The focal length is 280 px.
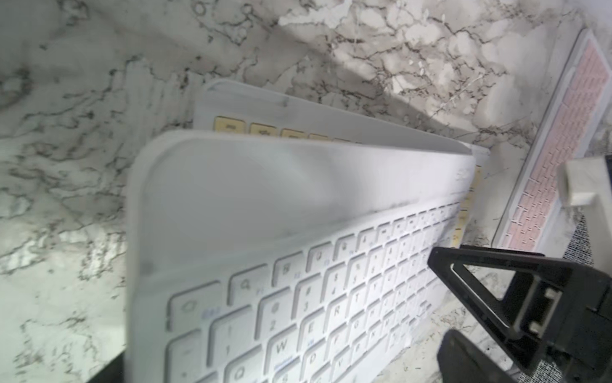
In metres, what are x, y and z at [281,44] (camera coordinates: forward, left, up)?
(0.143, 0.013, 0.071)

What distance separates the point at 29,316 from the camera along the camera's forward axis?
0.395 ft

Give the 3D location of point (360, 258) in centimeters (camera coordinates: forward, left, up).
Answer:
(12.9, -2.4, -2.8)

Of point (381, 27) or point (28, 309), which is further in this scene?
point (381, 27)

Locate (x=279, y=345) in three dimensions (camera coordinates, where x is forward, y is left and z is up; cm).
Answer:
(10.0, 0.9, -5.0)

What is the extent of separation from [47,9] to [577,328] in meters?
0.271

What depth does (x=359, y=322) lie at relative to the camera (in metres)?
0.149

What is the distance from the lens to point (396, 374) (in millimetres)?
314

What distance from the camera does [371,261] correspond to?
13.9 cm

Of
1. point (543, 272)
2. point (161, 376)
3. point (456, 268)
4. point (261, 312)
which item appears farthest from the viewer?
point (456, 268)

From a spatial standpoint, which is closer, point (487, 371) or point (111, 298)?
point (487, 371)

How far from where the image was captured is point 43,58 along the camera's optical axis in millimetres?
99

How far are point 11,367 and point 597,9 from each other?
544 mm

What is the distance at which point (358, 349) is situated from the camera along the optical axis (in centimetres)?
15.8

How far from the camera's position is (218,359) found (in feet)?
0.258

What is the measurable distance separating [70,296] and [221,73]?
11.9cm

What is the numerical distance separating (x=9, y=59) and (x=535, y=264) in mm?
263

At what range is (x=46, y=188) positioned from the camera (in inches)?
4.36

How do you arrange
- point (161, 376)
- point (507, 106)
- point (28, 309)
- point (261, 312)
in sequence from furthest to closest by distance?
point (507, 106), point (28, 309), point (261, 312), point (161, 376)

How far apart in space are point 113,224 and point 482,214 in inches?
13.16

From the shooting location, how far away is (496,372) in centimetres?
6.9

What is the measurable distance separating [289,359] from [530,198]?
0.384 meters

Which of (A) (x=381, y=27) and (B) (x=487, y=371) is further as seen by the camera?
(A) (x=381, y=27)
